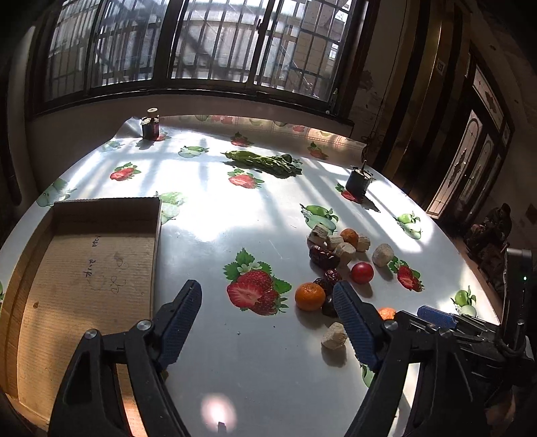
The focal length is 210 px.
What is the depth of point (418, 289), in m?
0.27
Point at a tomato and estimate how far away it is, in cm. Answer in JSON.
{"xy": [362, 272], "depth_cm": 25.2}
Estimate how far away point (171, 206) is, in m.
0.30
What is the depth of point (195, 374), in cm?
13.8
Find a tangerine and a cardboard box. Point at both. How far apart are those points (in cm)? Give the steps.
Tangerine: pixel (310, 296), depth ≈ 20.4 cm
Cardboard box: pixel (107, 240), depth ≈ 21.5 cm
Difference across the image ≈ 26.6 cm
Depth difference = 21.5 − 20.4 = 1.1 cm
Straight-line distance = √(difference across the image² + depth difference²) = √(26.6² + 1.1²) = 26.6 cm
